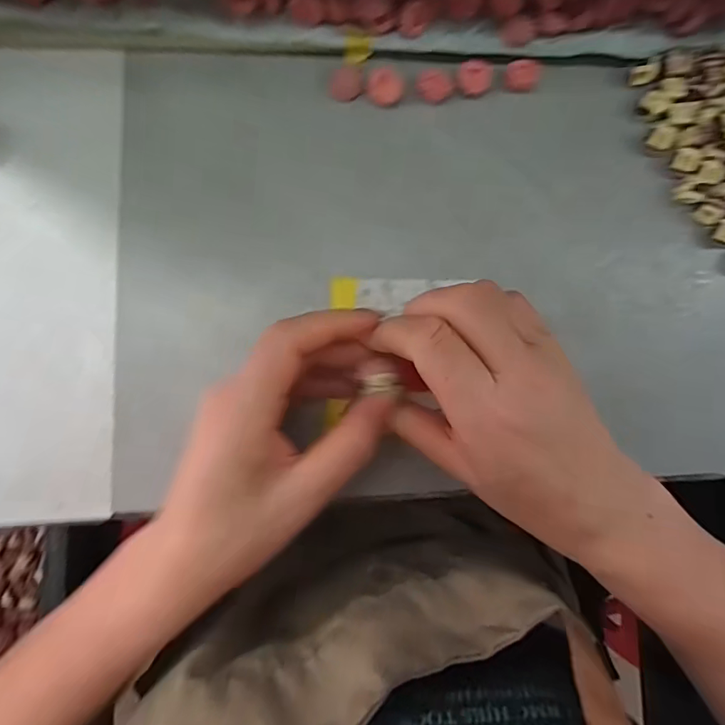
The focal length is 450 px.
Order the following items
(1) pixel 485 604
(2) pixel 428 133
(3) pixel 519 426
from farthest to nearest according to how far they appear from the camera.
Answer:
(2) pixel 428 133 → (1) pixel 485 604 → (3) pixel 519 426

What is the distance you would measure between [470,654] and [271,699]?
3.39 inches

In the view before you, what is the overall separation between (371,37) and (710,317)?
27.9 cm

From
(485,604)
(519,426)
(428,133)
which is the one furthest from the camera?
(428,133)

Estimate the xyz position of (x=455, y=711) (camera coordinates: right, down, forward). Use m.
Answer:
(0.040, 0.144, 0.209)

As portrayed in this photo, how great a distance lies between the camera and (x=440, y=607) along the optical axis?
240 mm

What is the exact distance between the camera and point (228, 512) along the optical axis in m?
0.20

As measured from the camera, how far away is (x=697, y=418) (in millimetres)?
296

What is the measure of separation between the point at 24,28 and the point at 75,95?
0.04 m

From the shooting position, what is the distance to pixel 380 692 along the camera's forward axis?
0.20 m

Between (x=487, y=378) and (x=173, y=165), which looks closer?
(x=487, y=378)

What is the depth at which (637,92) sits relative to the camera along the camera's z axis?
268 millimetres

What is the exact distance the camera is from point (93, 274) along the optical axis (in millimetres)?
256

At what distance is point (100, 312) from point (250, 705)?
203 mm

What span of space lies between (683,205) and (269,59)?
273mm

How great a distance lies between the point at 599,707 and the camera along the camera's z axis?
19.7 cm

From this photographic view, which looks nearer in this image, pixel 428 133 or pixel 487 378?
pixel 487 378

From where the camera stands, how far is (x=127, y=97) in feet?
0.83

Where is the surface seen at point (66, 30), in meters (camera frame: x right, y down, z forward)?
(-0.168, -0.191, 0.240)

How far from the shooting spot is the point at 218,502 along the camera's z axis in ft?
0.65

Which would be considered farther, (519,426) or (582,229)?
(582,229)

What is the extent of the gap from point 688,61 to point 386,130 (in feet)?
0.66

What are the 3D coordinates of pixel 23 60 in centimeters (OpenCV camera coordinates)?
(-19.3, -17.3, 24.3)
